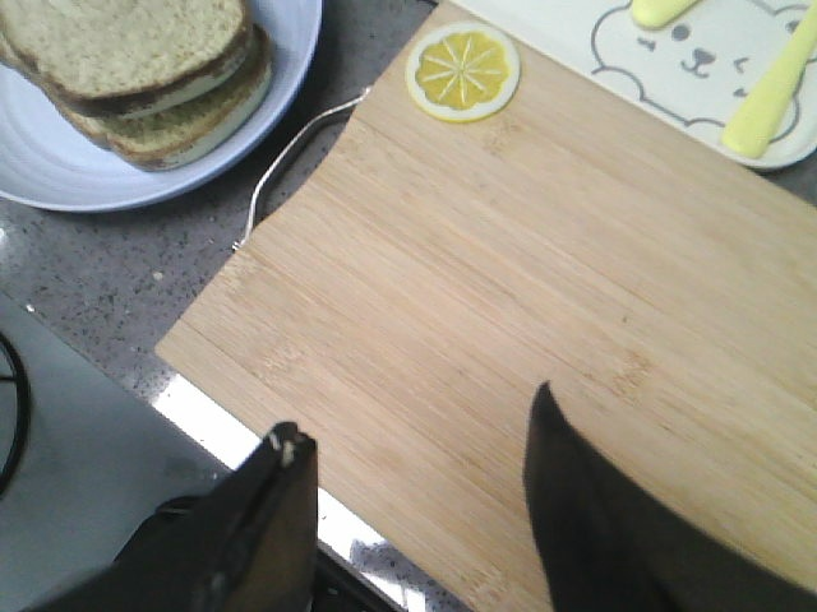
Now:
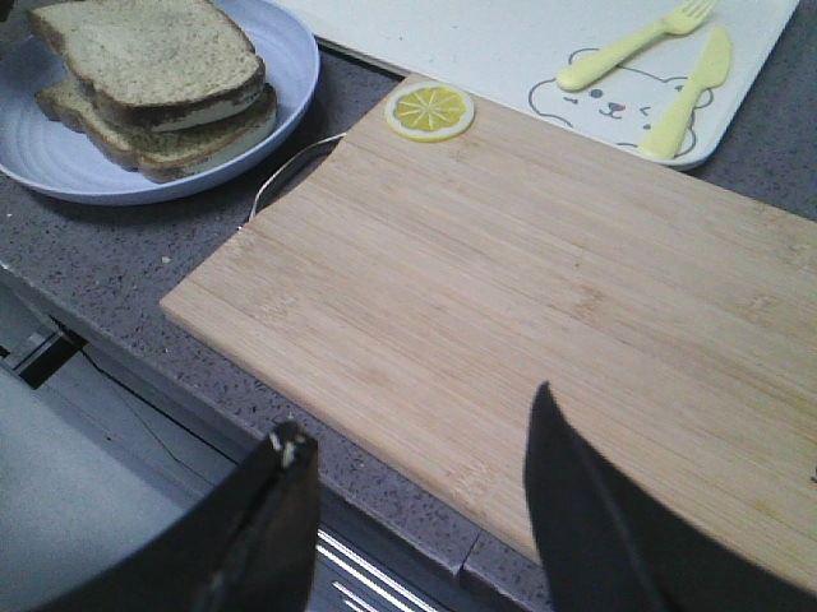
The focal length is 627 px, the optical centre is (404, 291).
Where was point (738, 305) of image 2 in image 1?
[806, 385]
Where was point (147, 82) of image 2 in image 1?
[103, 55]
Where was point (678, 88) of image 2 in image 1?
[791, 26]
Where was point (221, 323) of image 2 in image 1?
[222, 380]
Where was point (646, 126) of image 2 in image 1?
[739, 92]
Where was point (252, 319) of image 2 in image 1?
[254, 377]
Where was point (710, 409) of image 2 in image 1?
[749, 520]
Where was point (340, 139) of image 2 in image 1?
[351, 111]
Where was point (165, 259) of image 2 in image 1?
[157, 275]
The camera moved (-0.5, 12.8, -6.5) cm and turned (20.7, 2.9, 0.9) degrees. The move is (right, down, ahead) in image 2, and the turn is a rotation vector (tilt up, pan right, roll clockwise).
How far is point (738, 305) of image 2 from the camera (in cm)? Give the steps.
Match in image 1: (806, 385)
Lens distortion: small
Corrected for the turn = (806, 385) rotated by (-20.7, -2.9, -0.9) degrees = (813, 627)
Shift in y = 627 - 305 = 322 px
Pixels from centre = 627 - 291 = 336 px
Depth = (focal length * move down - pixels from centre * move ahead) / shift = (627 * 12.8 - 336 * (-6.5)) / 322 = (8025.6 - (-2184)) / 322 = 10209.6 / 322 = 31.7 cm
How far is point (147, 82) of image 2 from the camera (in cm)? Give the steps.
Match in image 1: (103, 55)
Lens distortion: small
Corrected for the turn = (103, 55) rotated by (-20.7, -2.9, -0.9) degrees = (82, 294)
Shift in y = 294 - 82 = 212 px
Pixels from centre = 294 - 291 = 3 px
Depth = (focal length * move down - pixels from centre * move ahead) / shift = (627 * 12.8 - 3 * (-6.5)) / 212 = (8025.6 - (-19.5)) / 212 = 8045.1 / 212 = 37.9 cm
